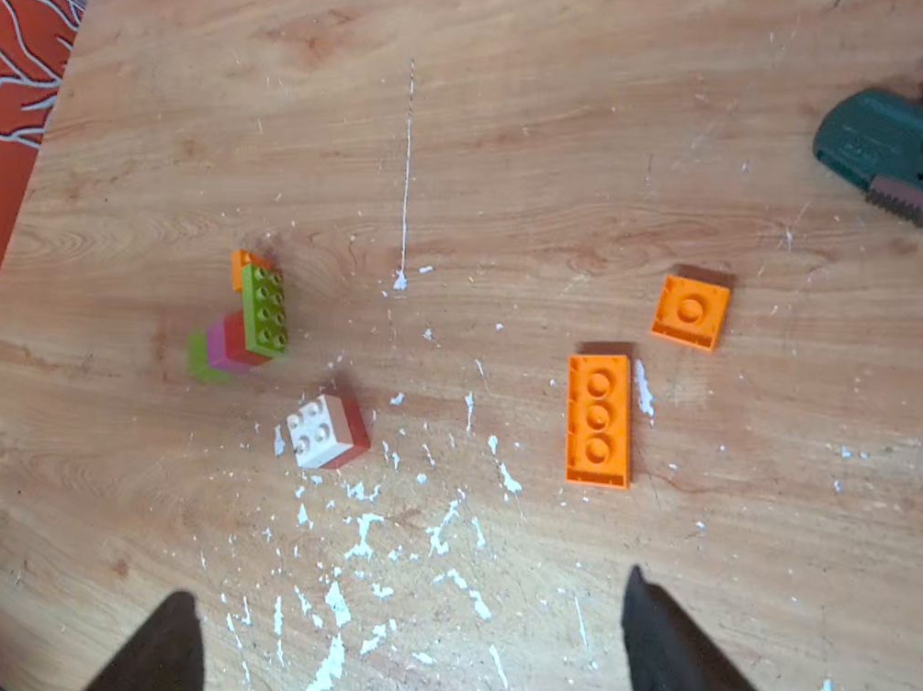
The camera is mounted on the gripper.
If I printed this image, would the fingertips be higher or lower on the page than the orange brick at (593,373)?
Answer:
The fingertips are lower in the image.
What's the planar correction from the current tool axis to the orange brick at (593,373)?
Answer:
You'd move 9.7 centimeters to the right and 11.1 centimeters down.
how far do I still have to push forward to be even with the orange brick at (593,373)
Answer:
Roughly 21.9 centimeters ahead of the tips.
